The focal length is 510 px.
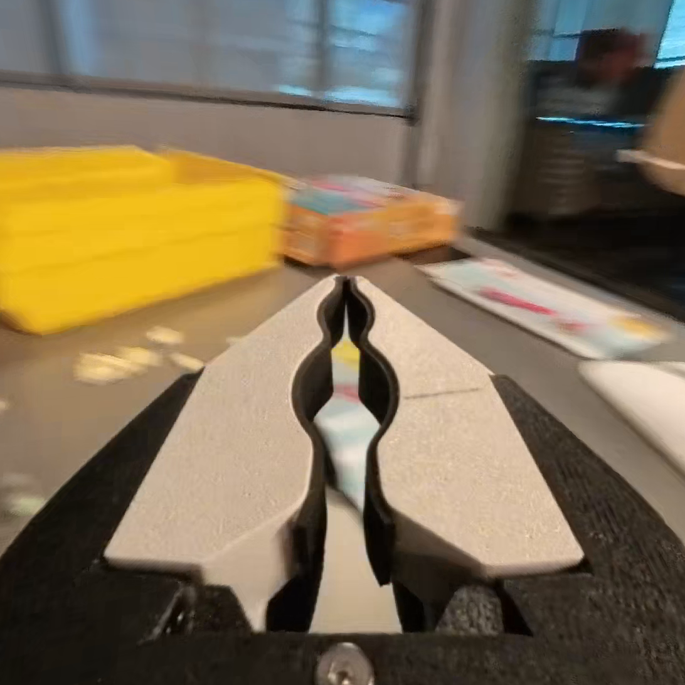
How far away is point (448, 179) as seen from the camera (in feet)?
12.246

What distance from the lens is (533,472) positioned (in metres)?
0.077

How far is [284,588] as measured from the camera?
0.713ft

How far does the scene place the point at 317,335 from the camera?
4.25 inches

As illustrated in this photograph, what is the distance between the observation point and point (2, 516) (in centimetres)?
24.1

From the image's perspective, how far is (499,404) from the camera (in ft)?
0.294

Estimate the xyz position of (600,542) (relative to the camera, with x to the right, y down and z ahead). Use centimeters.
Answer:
(3.4, 2.6, 6.7)

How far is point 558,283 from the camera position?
0.610 m

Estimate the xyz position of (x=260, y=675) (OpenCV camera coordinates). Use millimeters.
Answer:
(-8, 33, 52)

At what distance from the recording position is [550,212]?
3748 mm

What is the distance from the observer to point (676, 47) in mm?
4560

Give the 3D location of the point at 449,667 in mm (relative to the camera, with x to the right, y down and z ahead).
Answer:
(11, 32, 52)
